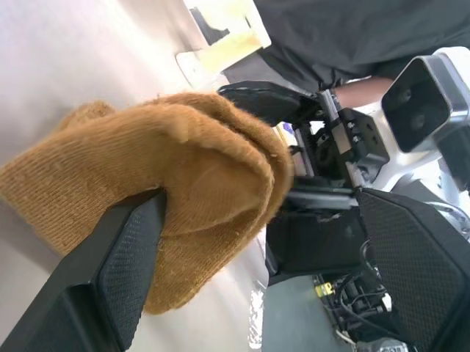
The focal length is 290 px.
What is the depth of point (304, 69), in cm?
75.6
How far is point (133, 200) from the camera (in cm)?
8.3
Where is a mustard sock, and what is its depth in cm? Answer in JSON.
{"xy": [169, 183], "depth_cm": 10.5}
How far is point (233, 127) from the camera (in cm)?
10.0
